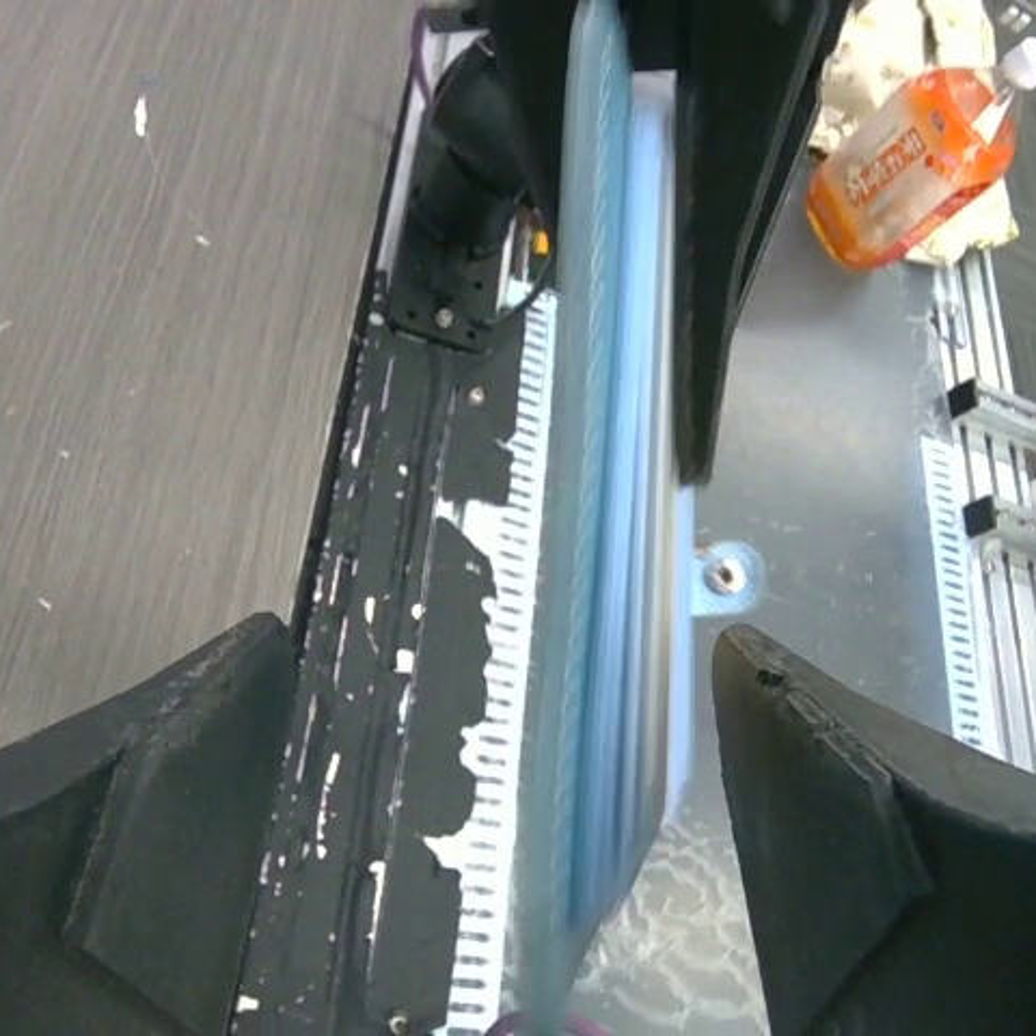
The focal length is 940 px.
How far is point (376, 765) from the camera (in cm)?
47.8
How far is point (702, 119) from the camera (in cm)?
12.3
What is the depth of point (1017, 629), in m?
0.732
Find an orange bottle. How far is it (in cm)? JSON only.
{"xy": [929, 150], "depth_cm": 69.6}
